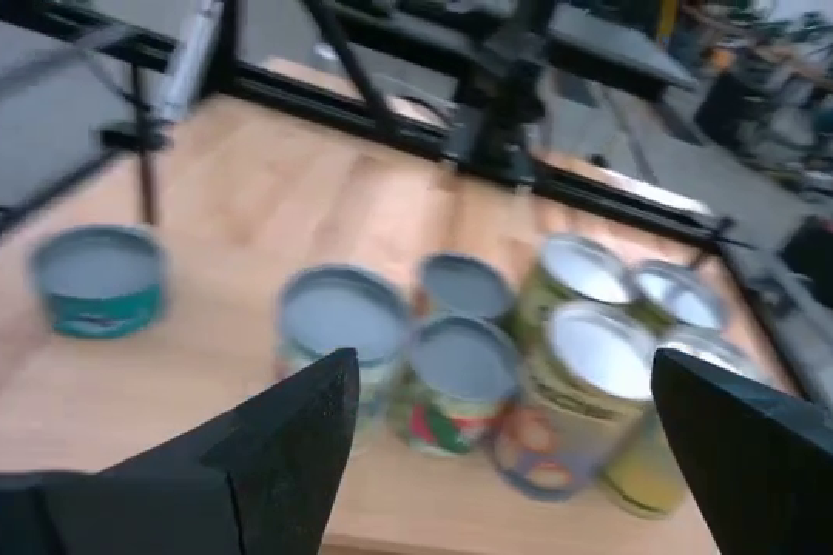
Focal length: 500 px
**How deep is the can at column 97, row 262 relative to the fingertips, in the gripper's pointing direction? In cm, please. Just the number.**
17.2

**right shift needed to reach the can at column 97, row 262? Yes or no?**
No.

